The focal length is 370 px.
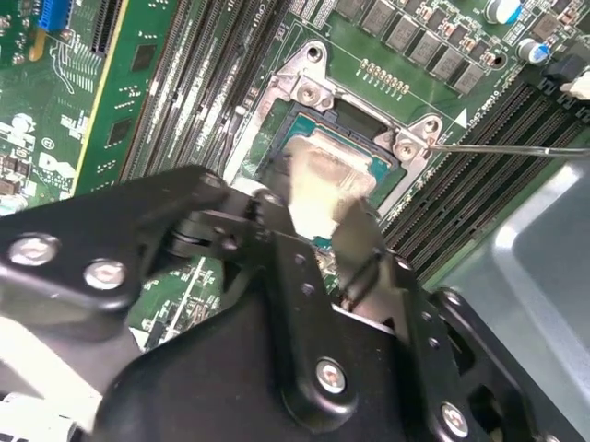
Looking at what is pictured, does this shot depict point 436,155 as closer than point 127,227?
No

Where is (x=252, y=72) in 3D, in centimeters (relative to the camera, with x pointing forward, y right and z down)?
(13.8, -1.6, -5.6)

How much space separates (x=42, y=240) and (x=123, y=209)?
0.020 m

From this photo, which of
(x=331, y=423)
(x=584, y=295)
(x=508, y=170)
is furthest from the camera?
(x=508, y=170)

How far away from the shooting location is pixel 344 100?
14.3 cm

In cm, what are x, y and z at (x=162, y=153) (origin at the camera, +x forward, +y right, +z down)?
(15.6, -5.6, -2.8)

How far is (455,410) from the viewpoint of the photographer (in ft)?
0.227

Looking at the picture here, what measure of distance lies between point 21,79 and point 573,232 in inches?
9.06

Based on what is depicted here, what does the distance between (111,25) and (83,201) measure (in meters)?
0.080

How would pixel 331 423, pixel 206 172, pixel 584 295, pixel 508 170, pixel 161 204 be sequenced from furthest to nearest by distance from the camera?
pixel 508 170
pixel 584 295
pixel 206 172
pixel 161 204
pixel 331 423

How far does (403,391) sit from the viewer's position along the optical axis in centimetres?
7.5

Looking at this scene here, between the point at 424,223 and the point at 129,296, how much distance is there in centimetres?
14.5

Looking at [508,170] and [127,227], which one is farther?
[508,170]

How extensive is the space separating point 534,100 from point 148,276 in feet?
0.500

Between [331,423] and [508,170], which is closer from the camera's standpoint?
[331,423]

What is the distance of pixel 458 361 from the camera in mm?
103

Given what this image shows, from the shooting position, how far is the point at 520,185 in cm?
16.4

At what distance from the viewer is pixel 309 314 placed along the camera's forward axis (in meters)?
0.073

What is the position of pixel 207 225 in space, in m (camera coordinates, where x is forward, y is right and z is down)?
(0.097, -0.022, 0.002)

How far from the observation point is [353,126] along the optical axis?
150mm

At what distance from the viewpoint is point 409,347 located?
82 millimetres

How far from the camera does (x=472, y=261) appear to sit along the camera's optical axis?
0.185 metres

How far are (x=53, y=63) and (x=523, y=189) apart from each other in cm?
20.4
